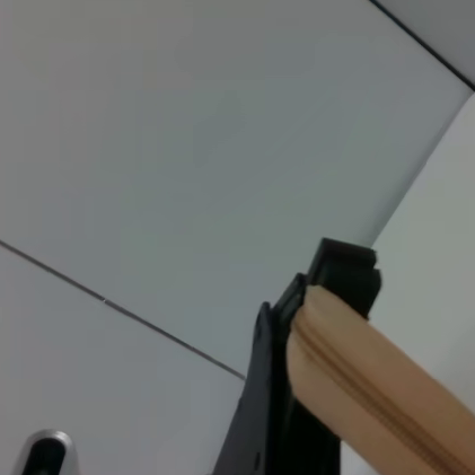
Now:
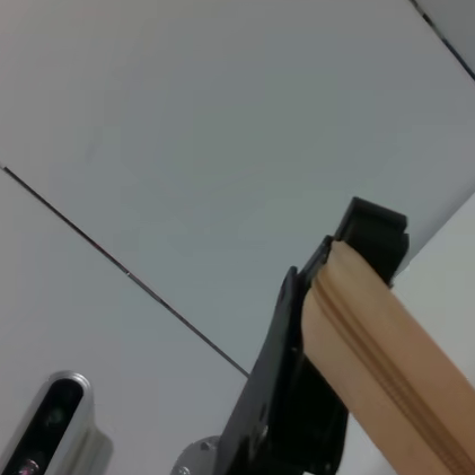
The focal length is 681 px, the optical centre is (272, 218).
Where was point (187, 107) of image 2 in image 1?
[130, 122]
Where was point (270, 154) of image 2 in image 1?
[223, 152]
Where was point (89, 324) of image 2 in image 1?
[76, 358]
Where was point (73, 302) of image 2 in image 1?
[56, 340]
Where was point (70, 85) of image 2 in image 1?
[6, 123]
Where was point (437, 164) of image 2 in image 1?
[392, 130]
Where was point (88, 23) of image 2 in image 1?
[11, 57]
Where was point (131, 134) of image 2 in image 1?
[78, 161]
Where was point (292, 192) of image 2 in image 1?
[254, 186]
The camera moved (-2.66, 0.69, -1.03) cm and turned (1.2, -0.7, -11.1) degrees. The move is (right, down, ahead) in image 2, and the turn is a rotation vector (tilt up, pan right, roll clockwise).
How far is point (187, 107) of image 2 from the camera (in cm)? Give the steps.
Same point in image 1: (130, 122)
Lens distortion: small
With the camera's turn undone = (130, 122) rotated by (-1.2, 0.7, 11.1) degrees = (159, 112)
Parallax in x = 159 - 187 = -28 px
Pixels from centre = 159 - 272 = -113 px
Depth = (focal length * move right - pixels from centre * move ahead) / parallax = (681 * (-2.66) - (-113) * (-1.03)) / (-28) = (-1811.46 - 116.39) / (-28) = -1927.85 / (-28) = 68.9 cm
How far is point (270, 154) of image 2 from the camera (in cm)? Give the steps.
Same point in image 1: (223, 152)
Lens distortion: small
With the camera's turn undone = (223, 152) rotated by (-1.2, 0.7, 11.1) degrees = (244, 159)
Parallax in x = 244 - 270 = -26 px
Pixels from centre = 244 - 272 = -28 px
Depth = (focal length * move right - pixels from centre * move ahead) / parallax = (681 * (-2.66) - (-28) * (-1.03)) / (-26) = (-1811.46 - 28.84) / (-26) = -1840.3 / (-26) = 70.8 cm
